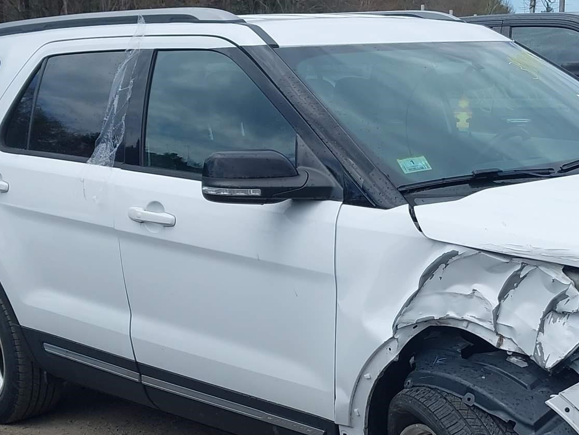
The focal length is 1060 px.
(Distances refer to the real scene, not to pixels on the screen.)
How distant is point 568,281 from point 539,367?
27cm

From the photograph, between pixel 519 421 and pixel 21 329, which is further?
pixel 21 329

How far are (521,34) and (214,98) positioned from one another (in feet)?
16.1

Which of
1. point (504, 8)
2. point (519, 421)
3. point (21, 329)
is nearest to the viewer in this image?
point (519, 421)

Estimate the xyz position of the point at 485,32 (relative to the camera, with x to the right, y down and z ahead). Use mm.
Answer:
(885, -830, 4807)

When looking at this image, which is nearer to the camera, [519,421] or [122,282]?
[519,421]

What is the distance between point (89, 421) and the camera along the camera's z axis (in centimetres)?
539

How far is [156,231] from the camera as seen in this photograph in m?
4.14

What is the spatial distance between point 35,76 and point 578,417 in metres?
3.20

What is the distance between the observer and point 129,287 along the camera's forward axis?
4.33m

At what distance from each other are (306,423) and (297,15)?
164cm

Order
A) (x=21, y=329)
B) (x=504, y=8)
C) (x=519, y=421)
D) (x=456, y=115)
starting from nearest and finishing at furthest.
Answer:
(x=519, y=421) < (x=456, y=115) < (x=21, y=329) < (x=504, y=8)

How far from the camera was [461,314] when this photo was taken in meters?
3.10

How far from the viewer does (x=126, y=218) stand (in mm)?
4279

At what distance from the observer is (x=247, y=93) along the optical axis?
3976 mm

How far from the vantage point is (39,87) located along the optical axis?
5035 mm

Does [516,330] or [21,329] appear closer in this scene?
[516,330]

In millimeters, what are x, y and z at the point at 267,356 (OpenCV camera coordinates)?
(-77, 491, 3777)

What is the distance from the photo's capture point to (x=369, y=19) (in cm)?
450

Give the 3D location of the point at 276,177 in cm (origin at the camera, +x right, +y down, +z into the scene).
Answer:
(-4, -13, 348)

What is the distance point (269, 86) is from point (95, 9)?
3055 cm

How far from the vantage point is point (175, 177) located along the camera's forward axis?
4140 millimetres

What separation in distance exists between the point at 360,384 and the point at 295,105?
997 mm
